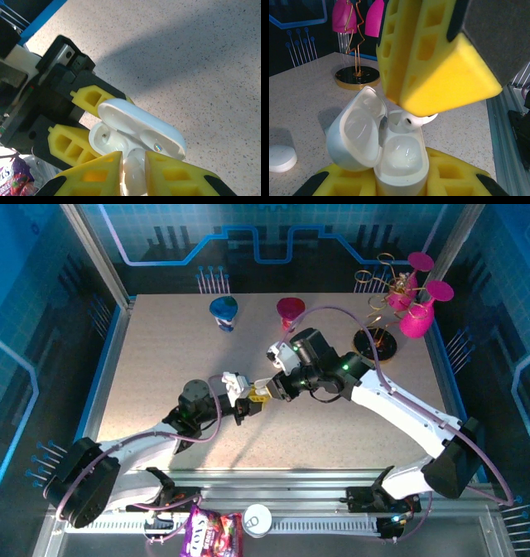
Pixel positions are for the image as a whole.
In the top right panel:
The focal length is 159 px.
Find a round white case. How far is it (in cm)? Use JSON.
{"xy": [280, 157], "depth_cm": 26.4}
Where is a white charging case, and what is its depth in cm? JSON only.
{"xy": [399, 161], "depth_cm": 6.5}
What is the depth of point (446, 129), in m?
0.388
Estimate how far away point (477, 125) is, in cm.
40.7
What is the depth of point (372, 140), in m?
0.067
